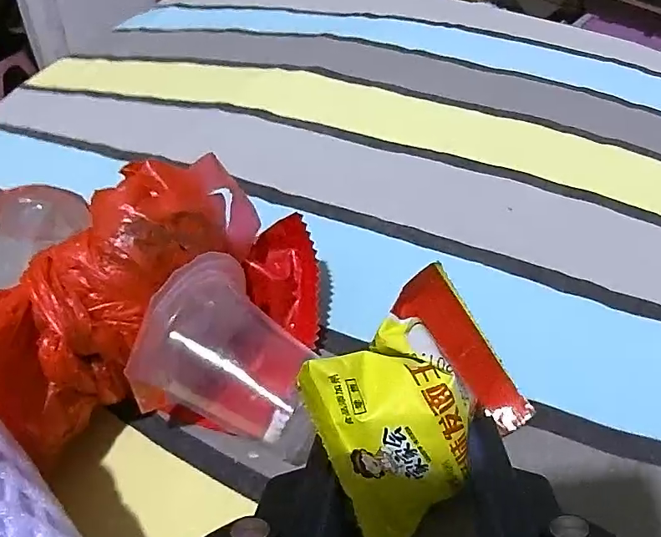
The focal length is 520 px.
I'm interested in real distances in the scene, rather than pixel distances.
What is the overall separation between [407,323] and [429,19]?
0.292m

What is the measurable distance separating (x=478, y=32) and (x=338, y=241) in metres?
0.215

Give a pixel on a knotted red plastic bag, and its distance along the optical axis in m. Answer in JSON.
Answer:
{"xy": [71, 312], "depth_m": 0.121}

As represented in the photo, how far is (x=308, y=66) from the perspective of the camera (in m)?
0.292

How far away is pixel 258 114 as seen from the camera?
25.7 cm

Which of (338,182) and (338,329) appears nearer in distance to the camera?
(338,329)

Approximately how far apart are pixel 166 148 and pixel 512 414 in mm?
209

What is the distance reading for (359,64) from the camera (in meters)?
0.287

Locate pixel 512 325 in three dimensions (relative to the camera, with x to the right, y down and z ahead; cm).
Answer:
(5.6, 1.7, 15.1)

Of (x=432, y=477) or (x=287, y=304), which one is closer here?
(x=432, y=477)

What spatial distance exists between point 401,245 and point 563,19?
1100mm

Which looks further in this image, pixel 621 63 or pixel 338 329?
pixel 621 63

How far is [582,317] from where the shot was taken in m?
0.149

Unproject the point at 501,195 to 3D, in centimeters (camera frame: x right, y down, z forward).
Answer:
(6.7, -2.9, 19.4)

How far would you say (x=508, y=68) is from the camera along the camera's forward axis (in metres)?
0.271

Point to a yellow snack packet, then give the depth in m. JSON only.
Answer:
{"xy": [372, 402], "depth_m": 0.100}

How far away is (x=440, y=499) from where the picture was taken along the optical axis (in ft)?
0.349

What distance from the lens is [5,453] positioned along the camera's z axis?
0.305 feet

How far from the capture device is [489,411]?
11.4cm
